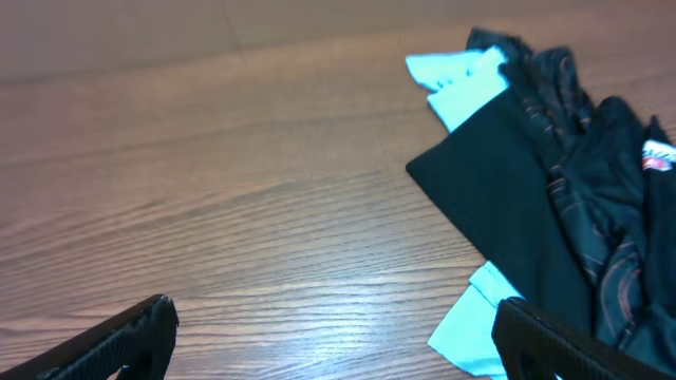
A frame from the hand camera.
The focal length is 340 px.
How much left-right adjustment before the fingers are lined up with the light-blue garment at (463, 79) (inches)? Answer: 6.5 in to the right, roughly.
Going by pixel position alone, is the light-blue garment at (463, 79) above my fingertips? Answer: Yes.
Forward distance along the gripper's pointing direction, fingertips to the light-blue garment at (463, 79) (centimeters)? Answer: That'd be 39.3 cm.
